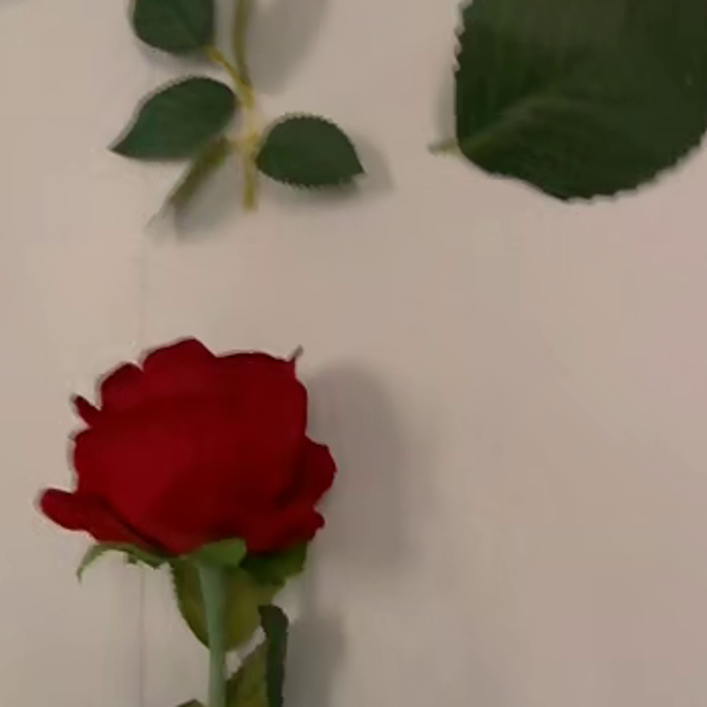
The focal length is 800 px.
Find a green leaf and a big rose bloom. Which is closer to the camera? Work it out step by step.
Green leaf: at (568, 57), depth ≈ 24.8 cm
Big rose bloom: at (180, 447), depth ≈ 22.0 cm
Compare the depths: 22.0 < 24.8
Closer to the camera: big rose bloom
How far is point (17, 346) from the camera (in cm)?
33.3
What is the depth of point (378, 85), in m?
0.297
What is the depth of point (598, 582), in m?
0.245
